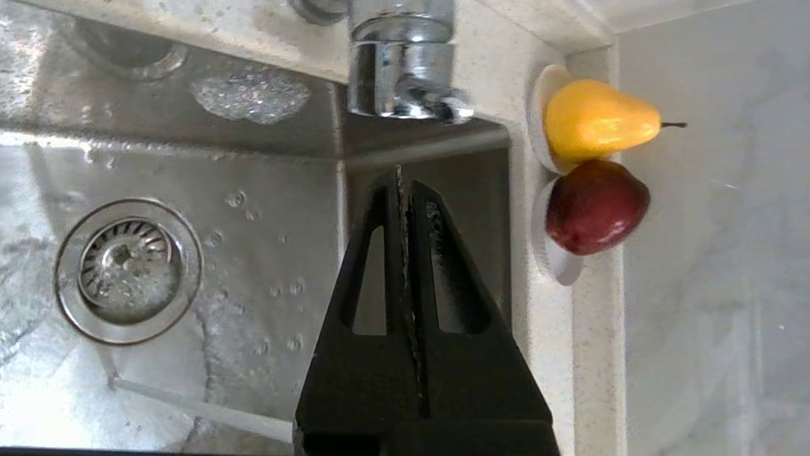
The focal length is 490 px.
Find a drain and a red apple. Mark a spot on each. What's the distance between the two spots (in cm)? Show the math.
Drain: pixel (128, 272), depth ~ 41.4 cm
Red apple: pixel (596, 206), depth ~ 43.4 cm
Difference across the image ~ 40.8 cm
Depth difference = 43.4 - 41.4 = 2.0 cm
Straight-line distance = sqrt(difference across the image**2 + depth difference**2) = sqrt(40.8**2 + 2.0**2) = 40.8 cm
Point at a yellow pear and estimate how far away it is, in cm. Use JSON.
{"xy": [596, 121], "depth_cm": 45.1}
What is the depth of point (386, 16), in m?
0.219
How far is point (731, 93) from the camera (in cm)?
45.4
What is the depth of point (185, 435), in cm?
44.6
